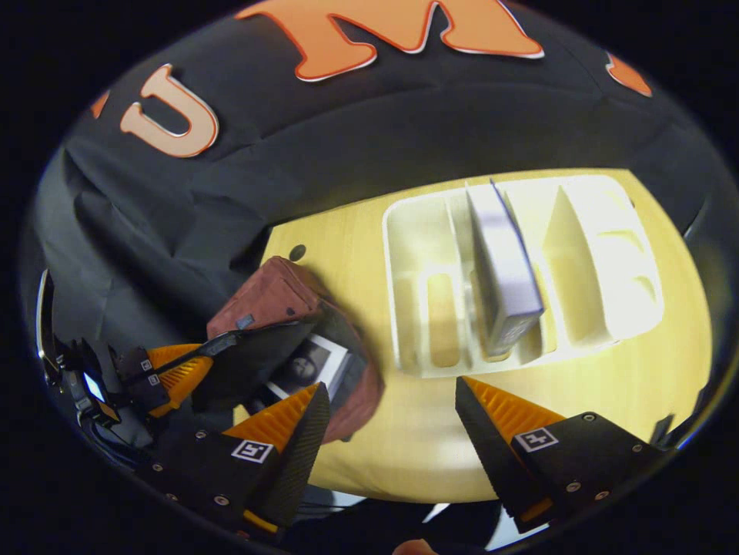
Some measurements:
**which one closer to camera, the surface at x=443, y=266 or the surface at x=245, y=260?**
Should be the surface at x=443, y=266.

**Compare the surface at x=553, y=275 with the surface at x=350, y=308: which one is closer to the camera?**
The nearer one is the surface at x=553, y=275.

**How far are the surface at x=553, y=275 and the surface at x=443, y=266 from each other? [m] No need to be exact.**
Around 0.20m.

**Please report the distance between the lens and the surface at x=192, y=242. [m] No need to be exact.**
Close to 0.61m.

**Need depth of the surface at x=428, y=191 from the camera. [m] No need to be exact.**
Somewhere near 0.56m.

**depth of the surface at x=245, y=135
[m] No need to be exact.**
The camera is 0.35m from the surface at x=245, y=135.

